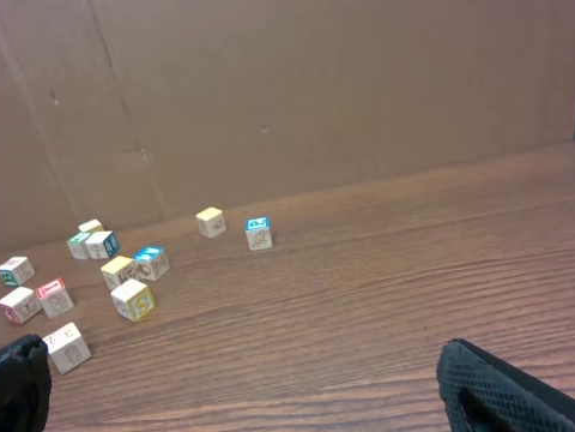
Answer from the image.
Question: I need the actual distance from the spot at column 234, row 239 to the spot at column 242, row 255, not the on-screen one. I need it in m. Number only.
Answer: 0.046

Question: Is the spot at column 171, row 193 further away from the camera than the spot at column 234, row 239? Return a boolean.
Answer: true

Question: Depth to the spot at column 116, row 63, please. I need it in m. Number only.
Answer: 0.520

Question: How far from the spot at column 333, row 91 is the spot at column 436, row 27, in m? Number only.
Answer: 0.157

